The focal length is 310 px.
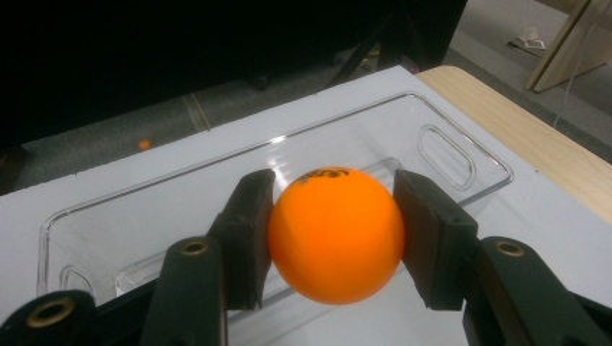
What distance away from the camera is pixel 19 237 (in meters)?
0.242

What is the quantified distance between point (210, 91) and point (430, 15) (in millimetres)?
963

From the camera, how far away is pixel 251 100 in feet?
4.591

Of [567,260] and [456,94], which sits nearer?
[567,260]

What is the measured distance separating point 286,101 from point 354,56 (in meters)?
0.347

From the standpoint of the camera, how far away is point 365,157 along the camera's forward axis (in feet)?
0.912

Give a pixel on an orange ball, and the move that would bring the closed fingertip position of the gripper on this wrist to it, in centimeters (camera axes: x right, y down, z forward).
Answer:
(335, 234), offset (-0.2, 0.8, -3.9)

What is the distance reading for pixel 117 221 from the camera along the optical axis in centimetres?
19.4

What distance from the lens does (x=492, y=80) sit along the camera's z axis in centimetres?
152.6

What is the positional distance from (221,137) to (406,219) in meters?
0.259

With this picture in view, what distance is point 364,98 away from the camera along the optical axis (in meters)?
0.354

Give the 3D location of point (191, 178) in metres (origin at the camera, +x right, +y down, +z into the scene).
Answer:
(-0.071, 0.003, 0.196)

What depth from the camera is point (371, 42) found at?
4.199 feet

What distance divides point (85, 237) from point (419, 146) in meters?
0.245

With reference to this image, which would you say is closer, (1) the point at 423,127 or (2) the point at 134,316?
(2) the point at 134,316

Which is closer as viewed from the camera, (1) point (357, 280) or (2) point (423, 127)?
(1) point (357, 280)

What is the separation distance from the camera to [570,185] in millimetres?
299

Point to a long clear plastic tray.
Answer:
(446, 144)

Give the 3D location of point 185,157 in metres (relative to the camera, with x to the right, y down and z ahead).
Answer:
(-0.114, -0.014, 0.297)
